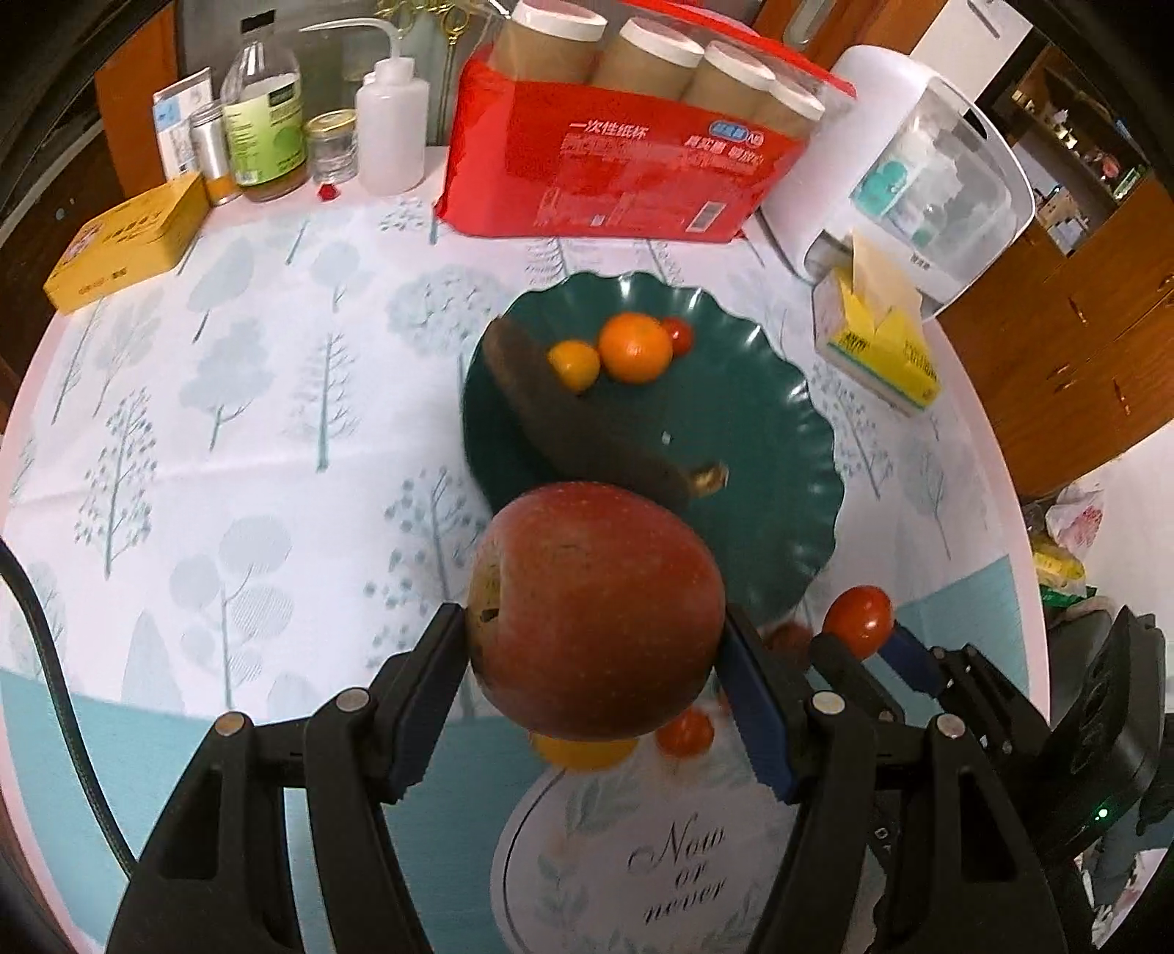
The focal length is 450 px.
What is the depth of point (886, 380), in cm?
34.4
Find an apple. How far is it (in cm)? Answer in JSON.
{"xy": [596, 601], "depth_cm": 8.5}
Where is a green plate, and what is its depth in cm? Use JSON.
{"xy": [727, 402], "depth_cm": 29.4}
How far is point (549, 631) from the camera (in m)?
0.084
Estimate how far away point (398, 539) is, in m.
0.212
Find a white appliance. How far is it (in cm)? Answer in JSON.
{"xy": [902, 173], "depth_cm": 30.3}
